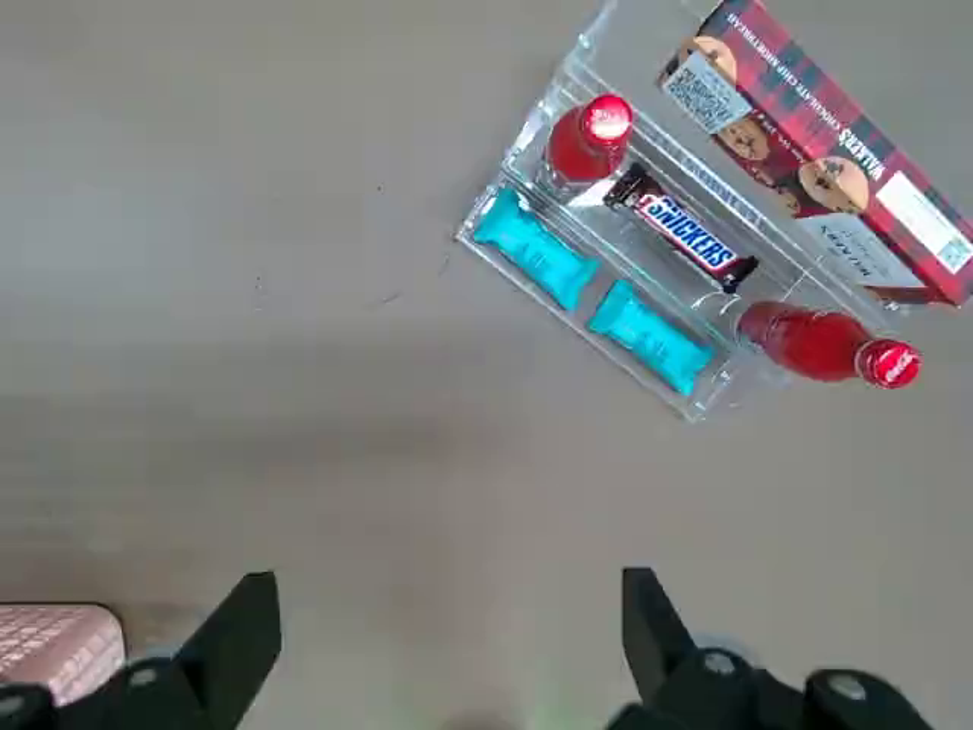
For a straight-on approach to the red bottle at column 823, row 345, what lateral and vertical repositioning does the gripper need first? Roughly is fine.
24 cm right, 4 cm up
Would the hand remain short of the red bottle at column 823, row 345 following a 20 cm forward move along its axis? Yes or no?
Yes
